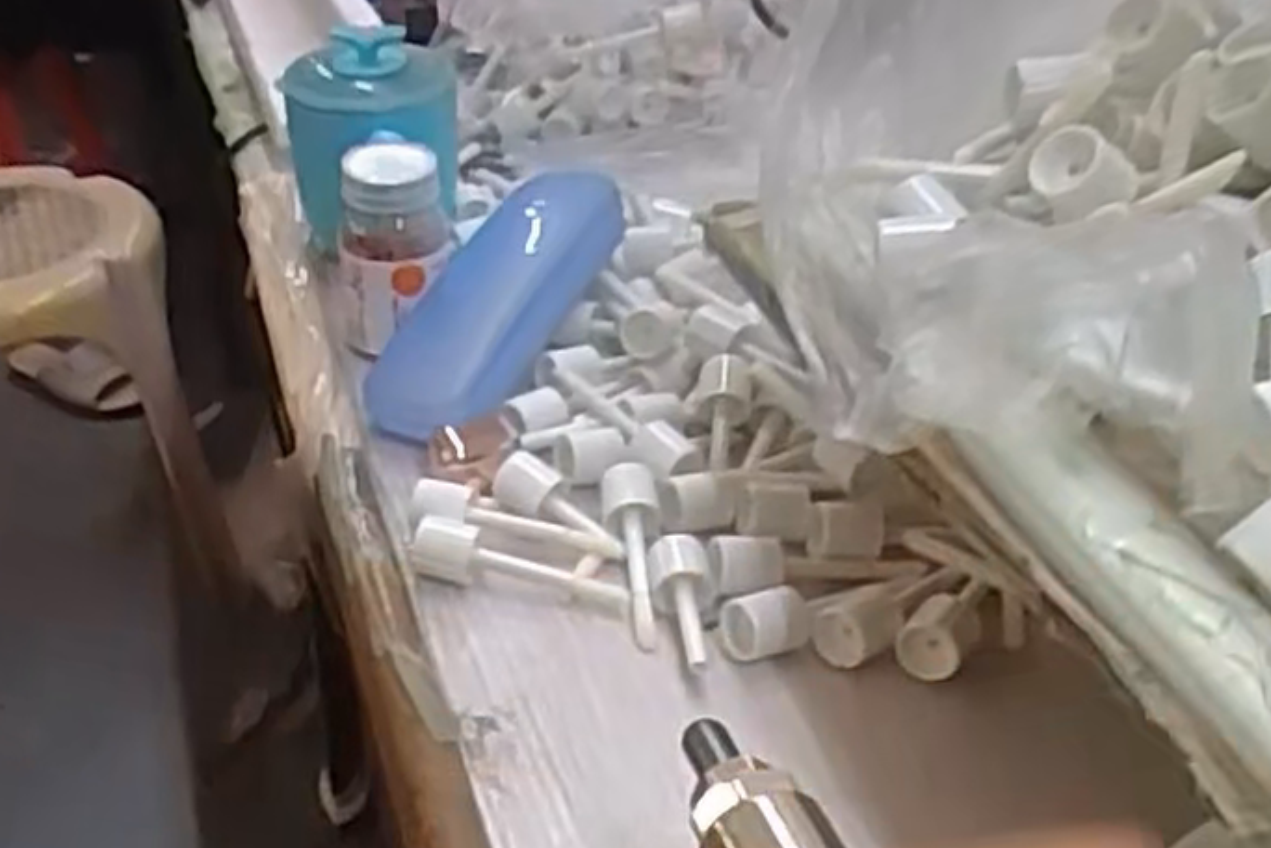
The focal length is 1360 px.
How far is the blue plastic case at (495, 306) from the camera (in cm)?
56.3
